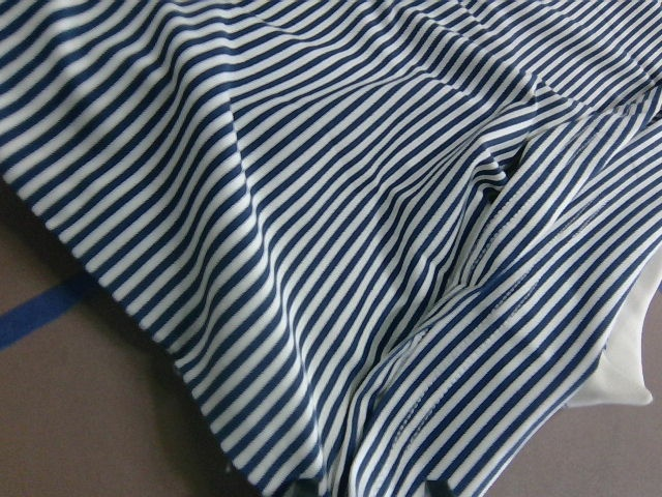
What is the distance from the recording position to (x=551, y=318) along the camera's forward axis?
0.675ft

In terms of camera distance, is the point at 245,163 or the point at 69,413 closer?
the point at 69,413

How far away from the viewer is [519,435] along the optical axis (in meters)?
0.185

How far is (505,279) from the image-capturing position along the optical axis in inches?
8.11

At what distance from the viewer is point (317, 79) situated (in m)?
0.212

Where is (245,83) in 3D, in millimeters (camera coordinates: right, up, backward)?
(-36, 68, -199)

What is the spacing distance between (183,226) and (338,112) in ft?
0.283

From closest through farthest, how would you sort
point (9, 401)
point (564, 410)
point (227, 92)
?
point (9, 401) → point (227, 92) → point (564, 410)

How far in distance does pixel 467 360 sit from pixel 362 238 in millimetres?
64

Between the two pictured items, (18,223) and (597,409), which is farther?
(597,409)

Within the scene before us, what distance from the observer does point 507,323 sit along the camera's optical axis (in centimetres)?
19.9

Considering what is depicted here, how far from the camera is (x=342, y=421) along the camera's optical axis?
0.581ft

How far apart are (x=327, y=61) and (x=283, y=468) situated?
0.552ft

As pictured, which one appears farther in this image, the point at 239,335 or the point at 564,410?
the point at 564,410

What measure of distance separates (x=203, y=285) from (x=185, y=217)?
0.99 inches

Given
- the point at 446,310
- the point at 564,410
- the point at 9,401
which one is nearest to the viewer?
the point at 9,401

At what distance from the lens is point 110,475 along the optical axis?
0.494ft

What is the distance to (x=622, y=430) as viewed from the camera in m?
0.234

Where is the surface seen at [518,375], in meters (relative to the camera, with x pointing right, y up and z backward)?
(0.075, -0.052, -0.192)

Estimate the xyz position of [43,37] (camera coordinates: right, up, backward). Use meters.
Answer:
(-0.098, 0.071, -0.162)

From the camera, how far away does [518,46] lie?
273mm

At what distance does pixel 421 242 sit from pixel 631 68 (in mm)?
219
